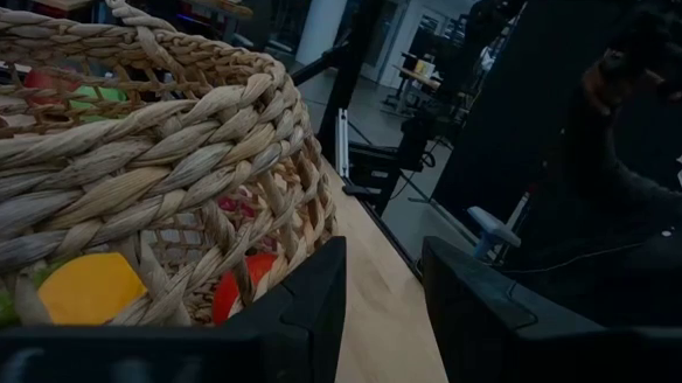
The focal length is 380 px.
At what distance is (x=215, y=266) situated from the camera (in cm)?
11.6

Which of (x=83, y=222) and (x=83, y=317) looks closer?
(x=83, y=222)

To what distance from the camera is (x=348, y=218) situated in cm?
61.3

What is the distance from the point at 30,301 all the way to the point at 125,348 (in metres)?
0.076

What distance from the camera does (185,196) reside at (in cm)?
11.3

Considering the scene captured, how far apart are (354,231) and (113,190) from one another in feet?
1.612

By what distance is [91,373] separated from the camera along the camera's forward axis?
0.034m

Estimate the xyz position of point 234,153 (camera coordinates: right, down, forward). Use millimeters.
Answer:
(-36, -13, 129)

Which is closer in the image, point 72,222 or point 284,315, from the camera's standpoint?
point 284,315

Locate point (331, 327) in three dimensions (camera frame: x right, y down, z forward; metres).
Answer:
(-0.002, 0.027, 0.075)

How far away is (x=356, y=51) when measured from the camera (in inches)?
29.44

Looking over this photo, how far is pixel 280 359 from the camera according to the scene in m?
0.041

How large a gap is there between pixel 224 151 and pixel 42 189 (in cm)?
5.0

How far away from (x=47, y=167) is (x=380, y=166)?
0.809 meters

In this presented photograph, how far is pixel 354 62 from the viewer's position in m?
0.757

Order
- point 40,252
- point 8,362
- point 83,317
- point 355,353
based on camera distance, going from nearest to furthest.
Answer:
point 8,362 → point 40,252 → point 83,317 → point 355,353

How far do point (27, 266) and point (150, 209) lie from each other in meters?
0.029

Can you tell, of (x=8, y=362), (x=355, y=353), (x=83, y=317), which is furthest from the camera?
(x=355, y=353)

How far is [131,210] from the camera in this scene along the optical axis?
0.104m

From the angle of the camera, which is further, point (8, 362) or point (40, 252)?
point (40, 252)

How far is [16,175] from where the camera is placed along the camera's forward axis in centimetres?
8.9

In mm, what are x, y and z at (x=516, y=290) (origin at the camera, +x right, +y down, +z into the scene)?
(34, 19, 71)

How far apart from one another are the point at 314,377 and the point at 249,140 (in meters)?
0.092
